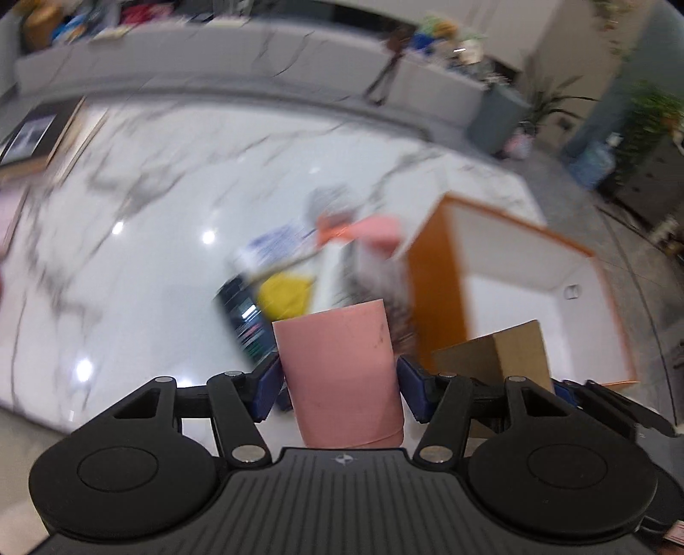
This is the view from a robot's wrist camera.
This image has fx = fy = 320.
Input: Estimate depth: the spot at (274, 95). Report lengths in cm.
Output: 134.2 cm
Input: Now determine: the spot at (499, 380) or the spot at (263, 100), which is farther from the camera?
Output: The spot at (263, 100)
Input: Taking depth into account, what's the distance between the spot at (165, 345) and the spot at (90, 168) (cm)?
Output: 34.3 cm
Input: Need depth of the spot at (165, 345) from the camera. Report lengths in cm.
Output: 28.0 cm
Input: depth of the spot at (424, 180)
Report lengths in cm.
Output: 53.4 cm
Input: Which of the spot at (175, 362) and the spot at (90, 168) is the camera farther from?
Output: The spot at (90, 168)
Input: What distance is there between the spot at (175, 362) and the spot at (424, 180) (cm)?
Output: 48.0 cm
